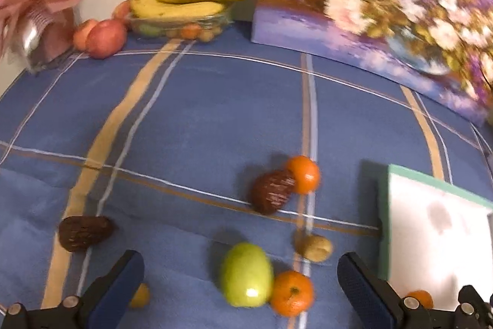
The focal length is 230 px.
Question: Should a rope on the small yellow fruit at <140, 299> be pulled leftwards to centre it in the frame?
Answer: no

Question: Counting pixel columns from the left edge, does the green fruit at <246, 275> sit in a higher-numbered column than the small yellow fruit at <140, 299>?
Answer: yes

